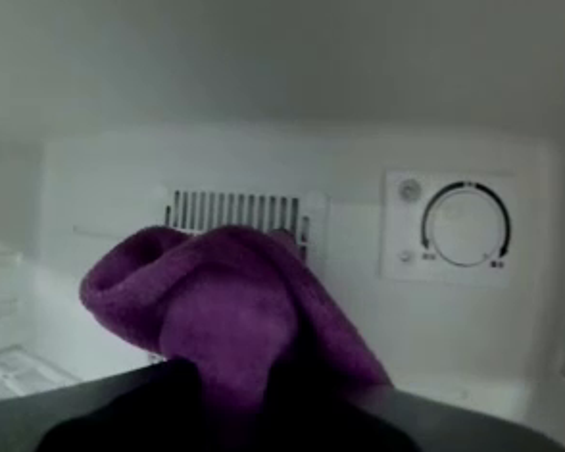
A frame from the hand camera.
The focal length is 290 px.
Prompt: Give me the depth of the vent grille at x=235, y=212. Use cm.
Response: About 14.7 cm

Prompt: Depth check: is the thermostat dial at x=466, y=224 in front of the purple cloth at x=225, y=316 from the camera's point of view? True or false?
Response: False

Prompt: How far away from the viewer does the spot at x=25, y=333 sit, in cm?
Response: About 17.5 cm

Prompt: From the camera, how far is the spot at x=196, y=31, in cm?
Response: About 7.1 cm

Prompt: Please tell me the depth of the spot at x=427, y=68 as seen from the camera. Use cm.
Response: About 8.2 cm

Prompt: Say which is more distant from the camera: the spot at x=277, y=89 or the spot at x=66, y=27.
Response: The spot at x=277, y=89

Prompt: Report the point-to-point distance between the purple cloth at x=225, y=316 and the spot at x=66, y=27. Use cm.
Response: About 10.1 cm

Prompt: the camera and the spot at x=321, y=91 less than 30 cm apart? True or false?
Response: True

